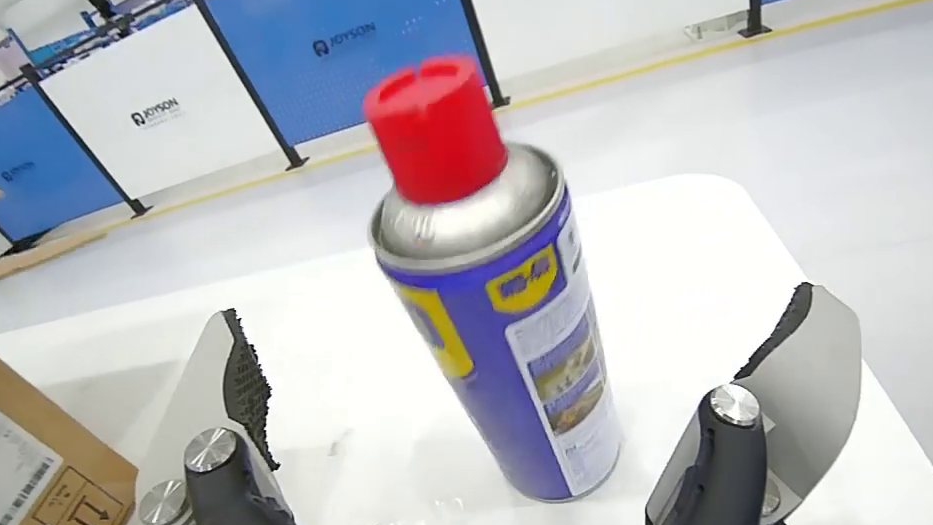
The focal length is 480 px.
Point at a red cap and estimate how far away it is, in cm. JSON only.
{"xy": [439, 139], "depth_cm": 13.1}
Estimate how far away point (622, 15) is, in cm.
247.3
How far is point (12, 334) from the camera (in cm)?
61.5
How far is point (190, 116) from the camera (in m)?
3.048
